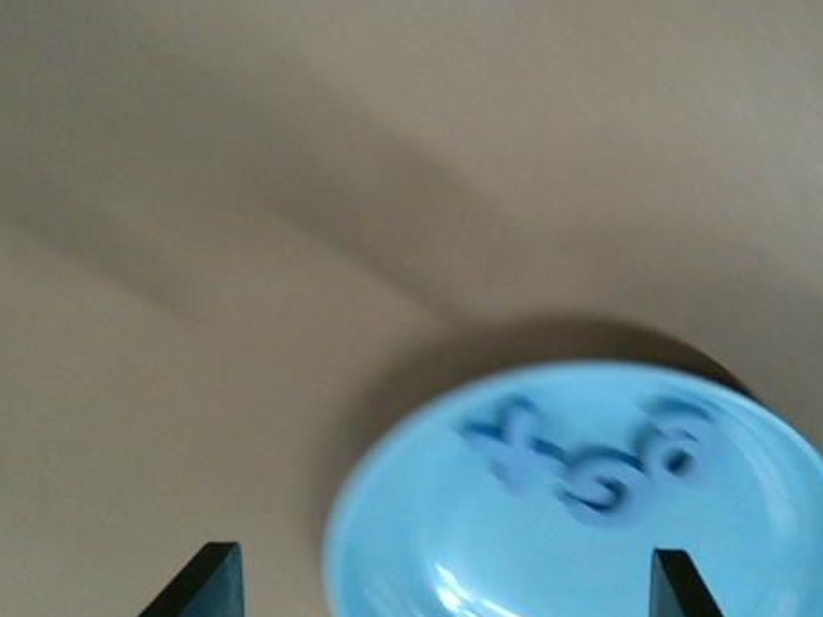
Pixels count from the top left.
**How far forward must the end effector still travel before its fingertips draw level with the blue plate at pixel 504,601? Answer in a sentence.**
The gripper's remaining advance to be level with the blue plate at pixel 504,601 is 125 mm.

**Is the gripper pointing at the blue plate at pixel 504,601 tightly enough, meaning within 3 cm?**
Nope.

